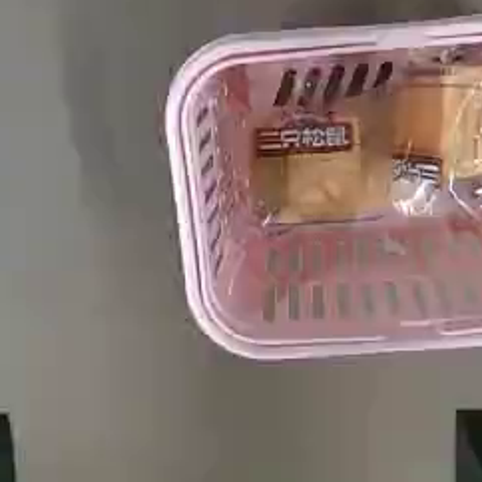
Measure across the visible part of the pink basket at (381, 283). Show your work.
Real size ≈ 19.9 cm
Edges: (401, 23), (424, 347)
Apparent size = √((424 − 401)² + (347 − 23)²) = 325 px
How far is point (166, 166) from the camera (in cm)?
61.1
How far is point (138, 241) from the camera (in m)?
0.627
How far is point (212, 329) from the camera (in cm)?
47.9
